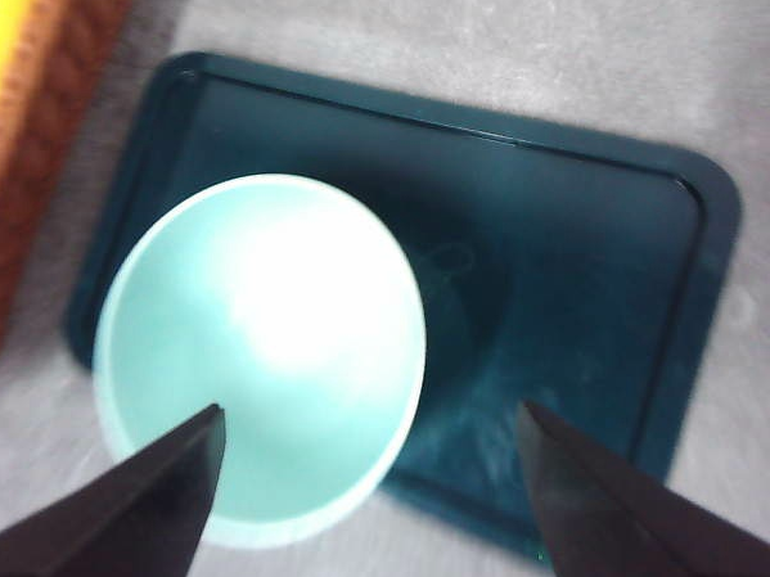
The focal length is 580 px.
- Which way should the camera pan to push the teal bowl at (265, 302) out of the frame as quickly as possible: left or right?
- Right.
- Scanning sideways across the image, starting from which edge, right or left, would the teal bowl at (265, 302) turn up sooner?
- Left.
